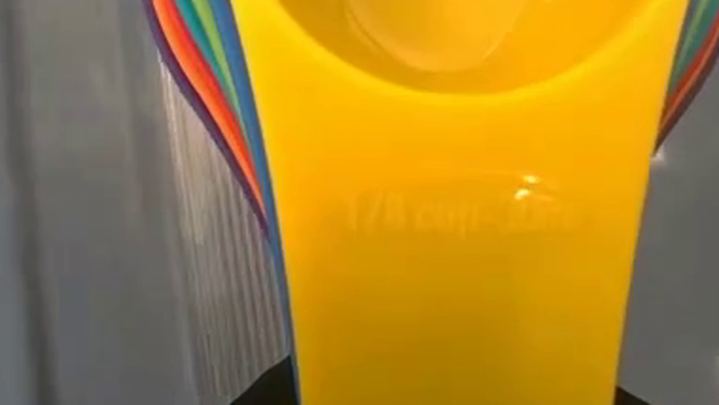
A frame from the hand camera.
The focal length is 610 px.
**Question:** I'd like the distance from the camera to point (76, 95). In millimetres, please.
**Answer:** 200 mm.

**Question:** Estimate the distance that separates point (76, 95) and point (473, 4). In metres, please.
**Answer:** 0.172 m.

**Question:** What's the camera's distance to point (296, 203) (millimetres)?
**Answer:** 57 mm.

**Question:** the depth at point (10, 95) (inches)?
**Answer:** 7.7 in.

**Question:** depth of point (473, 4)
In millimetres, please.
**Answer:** 62 mm.

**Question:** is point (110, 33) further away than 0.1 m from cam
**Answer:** Yes.

